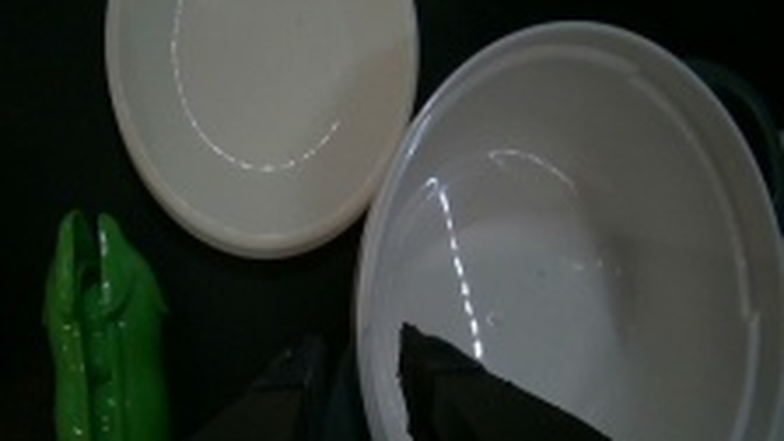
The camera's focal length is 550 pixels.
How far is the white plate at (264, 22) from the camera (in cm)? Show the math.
True size ~ 9.6 cm
Edge pixels: (106, 50), (414, 50)
Size in the image = 414 - 106 = 308 px
Distance from the camera = focal length * true size / size in the image = 550 * 9.6 / 308 = 17.1 cm
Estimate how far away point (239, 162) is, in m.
0.173
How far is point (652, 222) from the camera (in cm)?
16.6
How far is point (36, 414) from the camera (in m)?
0.170
